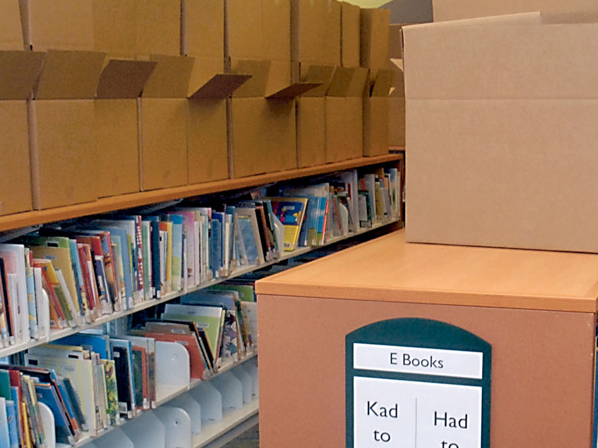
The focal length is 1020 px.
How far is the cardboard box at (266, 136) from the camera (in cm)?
426.2
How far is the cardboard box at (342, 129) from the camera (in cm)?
509.8
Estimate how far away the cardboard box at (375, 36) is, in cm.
539.8
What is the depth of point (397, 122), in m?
5.60
